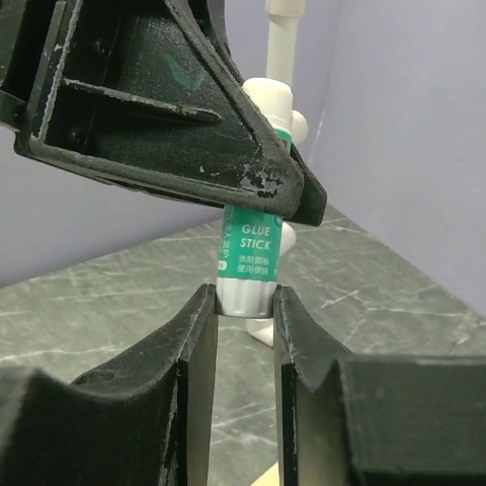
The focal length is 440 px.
**Would the hand remain short of the white cap near (268, 91) following a 99 mm forward move along its axis?**
No

**From the jaws, how far left or right is the white cap near (268, 91)? [mm] Roughly is fine.**
right by 6

